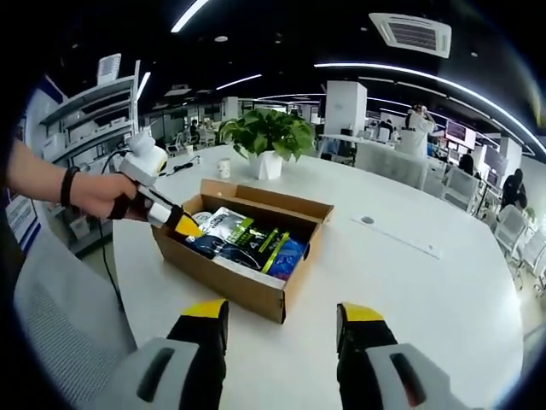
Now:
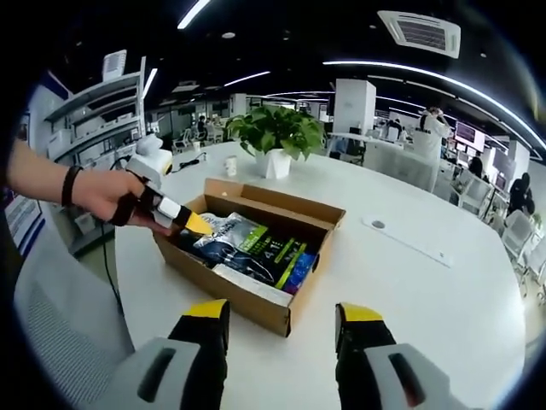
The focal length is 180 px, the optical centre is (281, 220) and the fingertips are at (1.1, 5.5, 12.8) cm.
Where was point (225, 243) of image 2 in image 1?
[215, 236]
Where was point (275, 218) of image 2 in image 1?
[267, 213]
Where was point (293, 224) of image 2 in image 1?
[283, 219]
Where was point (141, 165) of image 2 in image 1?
[134, 168]
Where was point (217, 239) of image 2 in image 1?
[207, 233]
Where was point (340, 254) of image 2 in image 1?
[330, 248]
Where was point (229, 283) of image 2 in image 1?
[229, 271]
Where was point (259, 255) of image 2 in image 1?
[245, 246]
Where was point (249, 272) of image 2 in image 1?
[237, 261]
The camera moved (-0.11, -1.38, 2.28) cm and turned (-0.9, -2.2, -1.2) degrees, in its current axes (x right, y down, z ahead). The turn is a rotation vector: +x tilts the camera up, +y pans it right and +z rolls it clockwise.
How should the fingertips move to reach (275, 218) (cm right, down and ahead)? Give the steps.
Match in image 1: (267, 213)
Lens distortion: small
Corrected for the turn = (267, 213) rotated by (0.9, 2.2, 1.2) degrees = (274, 210)
Disparity in y = 210 - 218 = -8 px, too small to triangulate
Estimated depth ≈ 31.9 cm
Right of the camera = (x - centre x) · depth / focal length = (275 - 281) · 31.9 / 180 = -1.1 cm
Down from the camera = (y - centre y) · depth / focal length = (218 - 220) · 31.9 / 180 = -0.4 cm
From the fingertips = (right, down, depth) - fingertips = (-1.1, -0.4, 31.9) - (1.1, 5.5, 12.8) = (-2.2, -5.9, 19.1) cm
Between the fingers? no
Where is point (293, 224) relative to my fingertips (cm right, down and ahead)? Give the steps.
Match in image 1: (283, 219)
Lens distortion: small
Corrected for the turn = (283, 219) rotated by (0.9, 2.2, 1.2) degrees = (290, 216)
Disparity in y = 216 - 224 = -8 px, too small to triangulate
Estimated depth ≈ 30.7 cm
Right of the camera = (x - centre x) · depth / focal length = (293 - 281) · 30.7 / 180 = 2.0 cm
Down from the camera = (y - centre y) · depth / focal length = (224 - 220) · 30.7 / 180 = 0.7 cm
From the fingertips = (right, down, depth) - fingertips = (2.0, 0.7, 30.7) - (1.1, 5.5, 12.8) = (0.9, -4.8, 17.9) cm
Between the fingers? no
